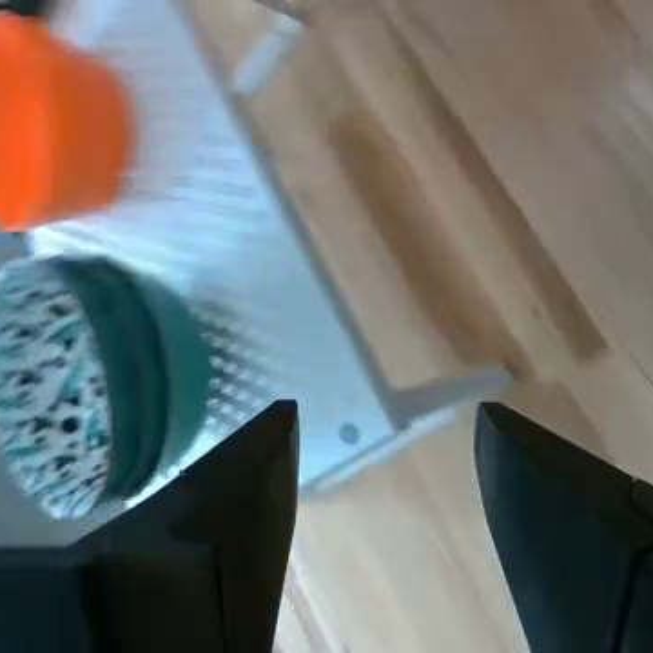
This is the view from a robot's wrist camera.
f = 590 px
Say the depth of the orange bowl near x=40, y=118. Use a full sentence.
As far as I can tell, the orange bowl near x=40, y=118 is 29.7 cm from the camera.
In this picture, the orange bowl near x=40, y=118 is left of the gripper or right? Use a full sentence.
With the gripper as reference, the orange bowl near x=40, y=118 sits to the left.
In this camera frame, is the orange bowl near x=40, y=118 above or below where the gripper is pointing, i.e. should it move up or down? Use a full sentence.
In the camera picture, the jaws need to travel toward the orange bowl near x=40, y=118 by going up.
